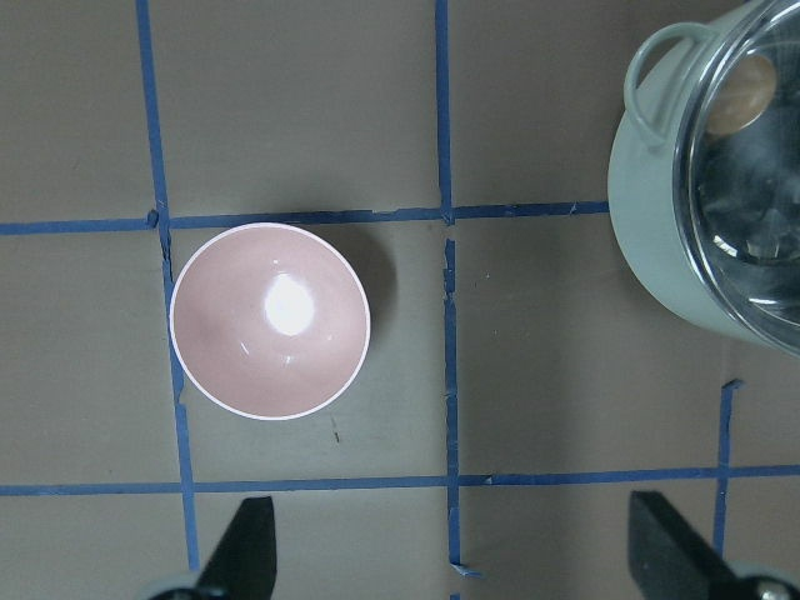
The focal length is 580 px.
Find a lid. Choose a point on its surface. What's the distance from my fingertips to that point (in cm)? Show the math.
Where the fingertips would meet: at (448, 509), depth ~ 16.0 cm
Lid: at (738, 165), depth ~ 42.7 cm
Forward = object depth - fingertip depth = 42.7 - 16.0 = 26.7 cm
Right of the fingertips ~ 23.5 cm
Down from the fingertips ~ -15.7 cm
Total distance = sqrt(forward**2 + right**2 + down**2) = sqrt(26.7**2 + 23.5**2 + (-15.7)**2) = 38.9 cm
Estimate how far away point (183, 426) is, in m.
0.52
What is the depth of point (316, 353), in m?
0.49
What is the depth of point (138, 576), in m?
0.54
